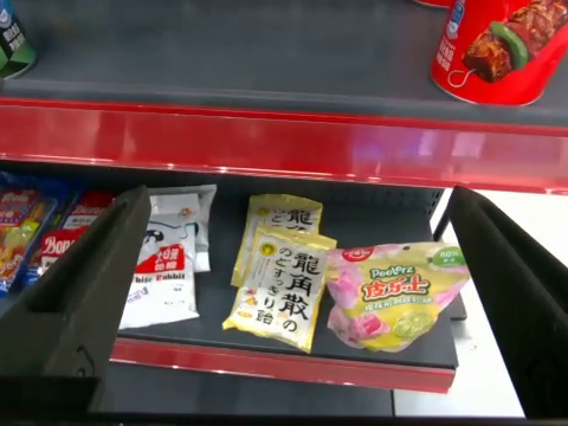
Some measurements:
Which of the surface at (386, 176) and the surface at (51, 220) is the camera farther from? Answer: the surface at (51, 220)
whats closer to the camera the surface at (200, 189) or the surface at (199, 77) Answer: the surface at (199, 77)
which is deeper the surface at (468, 28) or the surface at (79, 320) Answer: the surface at (468, 28)
Estimate the camera's range to the surface at (507, 86). Answer: 21.8 cm
Checking: how far is the surface at (507, 86) from the surface at (468, 28)? Answer: 3.9 cm
What's the distance between the surface at (79, 320) and the surface at (51, 220)? Answer: 70.5 cm
